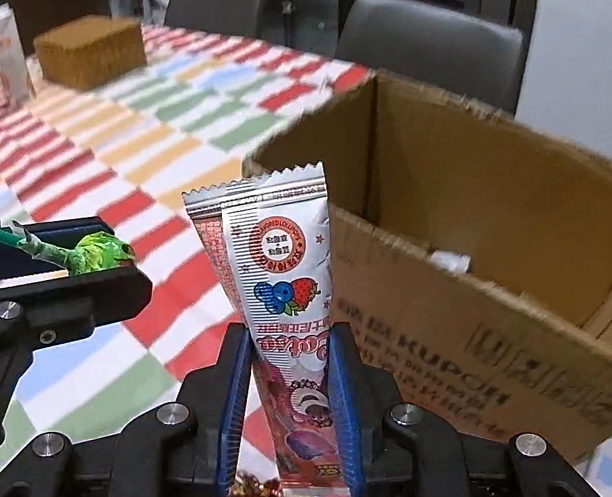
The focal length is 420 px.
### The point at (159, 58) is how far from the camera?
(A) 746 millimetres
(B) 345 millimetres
A

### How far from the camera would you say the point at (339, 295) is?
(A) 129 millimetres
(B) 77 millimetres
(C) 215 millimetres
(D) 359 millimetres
C

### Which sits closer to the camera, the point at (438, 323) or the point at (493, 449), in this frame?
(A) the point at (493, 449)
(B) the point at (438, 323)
A

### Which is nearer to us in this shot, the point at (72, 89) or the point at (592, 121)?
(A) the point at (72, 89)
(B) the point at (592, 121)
A

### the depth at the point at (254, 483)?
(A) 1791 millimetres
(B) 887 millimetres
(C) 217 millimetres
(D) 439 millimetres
C

